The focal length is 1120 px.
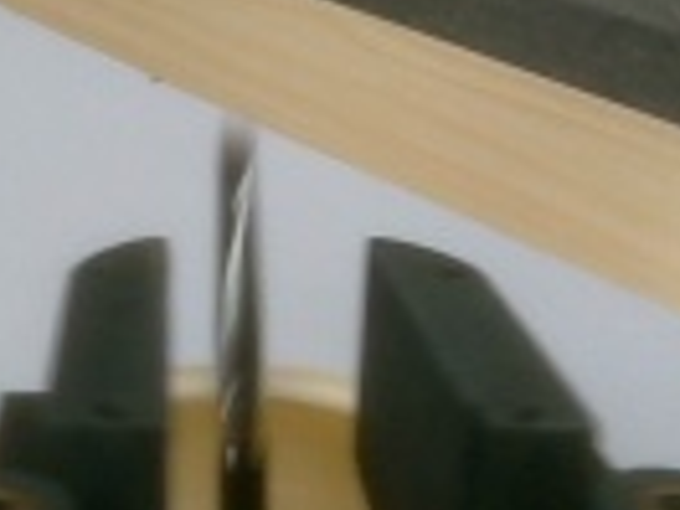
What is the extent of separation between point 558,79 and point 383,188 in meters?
1.389

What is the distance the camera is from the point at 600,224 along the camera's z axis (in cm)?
34.0

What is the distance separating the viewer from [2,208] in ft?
1.017

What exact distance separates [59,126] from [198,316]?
9.6 cm

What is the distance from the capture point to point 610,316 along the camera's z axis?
0.925 ft

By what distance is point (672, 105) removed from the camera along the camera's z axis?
1.608m

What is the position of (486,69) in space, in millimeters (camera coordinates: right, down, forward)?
(49, -64, 402)

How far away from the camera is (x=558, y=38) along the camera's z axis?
1720mm

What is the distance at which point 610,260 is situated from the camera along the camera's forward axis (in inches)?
12.94

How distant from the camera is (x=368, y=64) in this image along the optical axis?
0.405m

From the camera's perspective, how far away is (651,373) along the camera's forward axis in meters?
0.270

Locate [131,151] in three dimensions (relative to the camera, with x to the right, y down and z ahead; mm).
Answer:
(-62, -31, 329)
